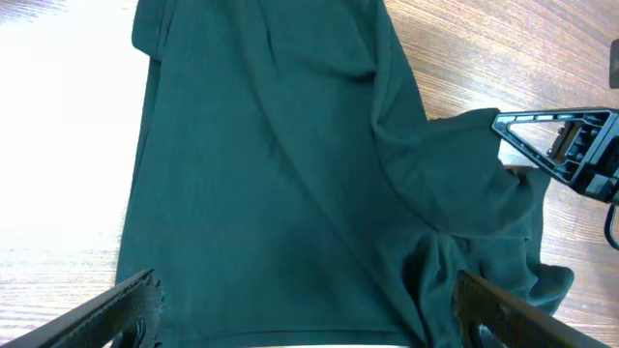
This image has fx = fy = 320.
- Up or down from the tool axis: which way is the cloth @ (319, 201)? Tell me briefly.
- It's down.
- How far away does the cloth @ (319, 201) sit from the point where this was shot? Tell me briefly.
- Estimated at 30.7cm.
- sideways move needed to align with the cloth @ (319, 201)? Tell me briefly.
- Roughly 1.0cm right for the cloth @ (319, 201).
